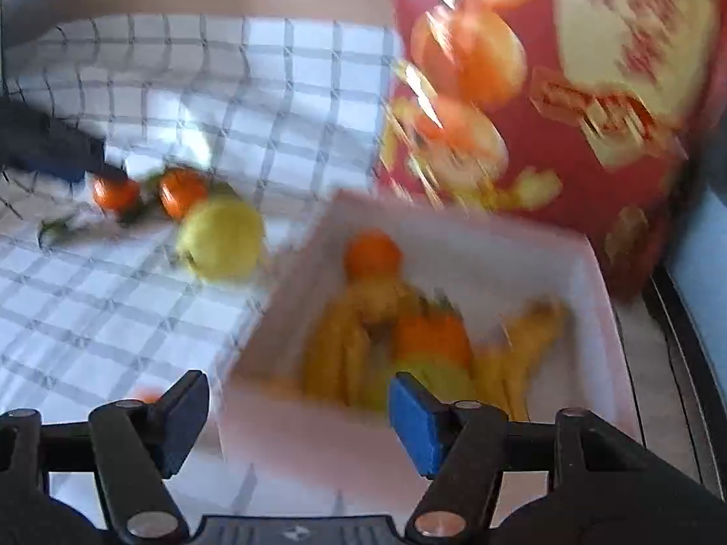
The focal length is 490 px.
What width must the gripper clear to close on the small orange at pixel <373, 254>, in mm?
40 millimetres.
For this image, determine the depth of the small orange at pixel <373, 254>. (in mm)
333 millimetres.
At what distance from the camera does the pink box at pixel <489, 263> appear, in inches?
13.2 inches.
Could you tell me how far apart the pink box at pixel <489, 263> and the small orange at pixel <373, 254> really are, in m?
0.086 metres.
